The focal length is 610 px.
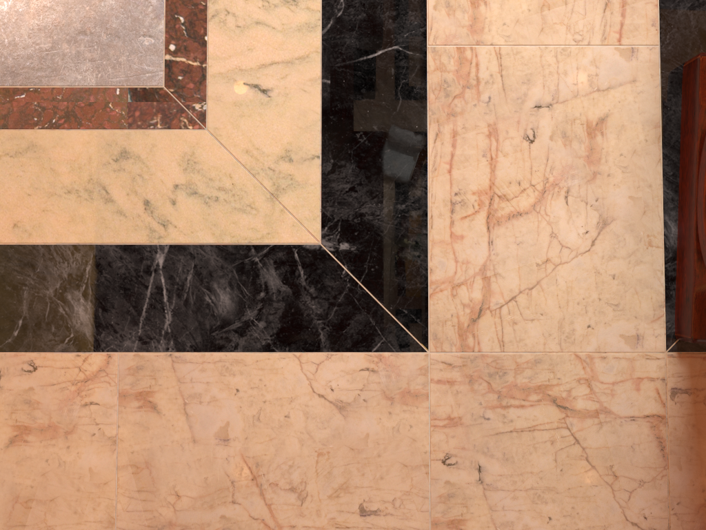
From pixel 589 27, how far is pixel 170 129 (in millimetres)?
928

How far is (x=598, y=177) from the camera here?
1306mm

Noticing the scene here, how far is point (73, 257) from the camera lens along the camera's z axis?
130cm

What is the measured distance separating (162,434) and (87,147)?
630 millimetres

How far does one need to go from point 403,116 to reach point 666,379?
785 millimetres

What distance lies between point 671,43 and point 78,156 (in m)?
1.30

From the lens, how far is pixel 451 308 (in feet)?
4.25

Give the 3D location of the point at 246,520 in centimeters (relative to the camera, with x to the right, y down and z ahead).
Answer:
(-22, 58, 128)

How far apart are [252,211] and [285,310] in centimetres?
22

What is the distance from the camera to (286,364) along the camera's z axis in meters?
1.29

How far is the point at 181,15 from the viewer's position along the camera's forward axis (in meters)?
1.32

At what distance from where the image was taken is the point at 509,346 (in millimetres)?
1292

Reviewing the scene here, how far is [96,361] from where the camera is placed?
4.23 feet

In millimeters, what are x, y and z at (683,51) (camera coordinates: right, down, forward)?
(713, -407, 1317)

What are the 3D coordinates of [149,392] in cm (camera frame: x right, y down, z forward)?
(-43, 32, 129)

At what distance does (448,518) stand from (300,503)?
0.31m

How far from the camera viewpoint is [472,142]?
1309 mm

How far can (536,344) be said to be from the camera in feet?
4.24
